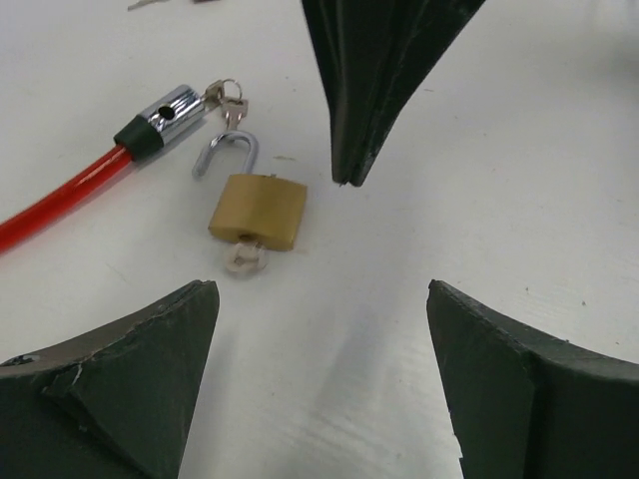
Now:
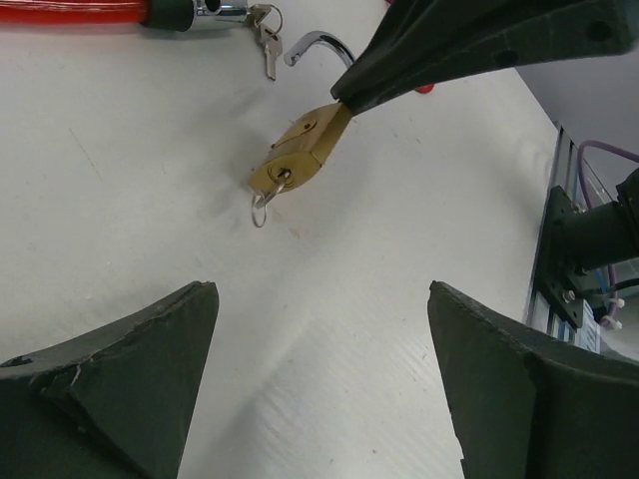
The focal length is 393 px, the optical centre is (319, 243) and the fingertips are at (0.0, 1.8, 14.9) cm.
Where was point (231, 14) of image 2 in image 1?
[189, 109]
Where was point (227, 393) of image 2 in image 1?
[269, 417]
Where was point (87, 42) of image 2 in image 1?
[105, 196]
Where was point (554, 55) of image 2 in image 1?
out of view
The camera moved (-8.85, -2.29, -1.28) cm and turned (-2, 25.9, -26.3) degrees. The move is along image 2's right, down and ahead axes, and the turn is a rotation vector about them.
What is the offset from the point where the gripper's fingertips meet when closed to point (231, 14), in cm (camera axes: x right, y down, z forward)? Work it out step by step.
Same point in image 1: (189, 109)
Lens distortion: small
Corrected for the turn = (189, 109) rotated by (2, -25.9, 26.3) degrees = (53, -47)
Shift in x = 53 − 231 = -178 px
Pixels from centre = 53 − 319 = -266 px
Depth = (focal length × move right − pixels from centre × move ahead) ÷ shift = (393 × (-8.85) − (-266) × (-1.28)) ÷ (-178) = (-3478.05 − 340.48) ÷ (-178) = -3818.53 ÷ (-178) = 21.5 cm
Right of the camera ≈ -4.9 cm
Down from the camera ≈ -12.7 cm
Offset = (right, down, depth) − fingertips = (-4.9, -12.7, 21.5) − (0.0, 1.8, 14.9) = (-4.9, -14.5, 6.6) cm
Between the fingers? no
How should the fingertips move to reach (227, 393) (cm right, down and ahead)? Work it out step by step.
Same point in image 1: (269, 417)
Lens distortion: small
Corrected for the turn = (269, 417) rotated by (2, -25.9, 26.3) degrees = (-22, 345)
Shift in x = -22 − 227 = -249 px
Pixels from centre = -22 − 319 = -341 px
Depth = (focal length × move right − pixels from centre × move ahead) ÷ shift = (393 × (-8.85) − (-341) × (-1.28)) ÷ (-249) = (-3478.05 − 436.48) ÷ (-249) = -3914.53 ÷ (-249) = 15.7 cm
Right of the camera = (x − centre x) × depth ÷ focal length = (227 − 319) × 15.7 ÷ 393 = -3.7 cm
Down from the camera = (y − centre y) × depth ÷ focal length = (393 − 243) × 15.7 ÷ 393 = 6.0 cm
Offset = (right, down, depth) − fingertips = (-3.7, 6.0, 15.7) − (0.0, 1.8, 14.9) = (-3.7, 4.2, 0.8) cm
Between the fingers? no
